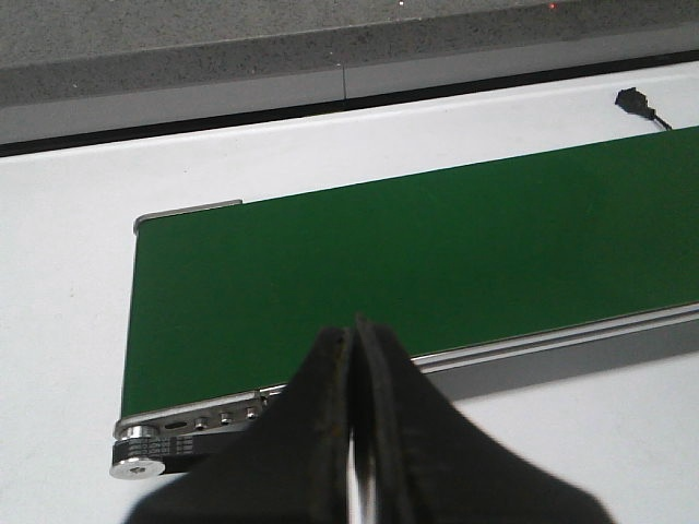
The 3D distance between the surface at (255, 311) and the surface at (230, 424) comes to 0.068 metres.
Between the surface at (215, 84) and the surface at (525, 95), the distance is 0.326 metres.
From the viewpoint of this photo, the surface at (230, 424) is 0.306 metres away.
In camera coordinates, the surface at (215, 84) has a depth of 0.533 metres.
Weighing the surface at (103, 204) against the surface at (525, 95) for camera distance, the nearer is the surface at (103, 204).
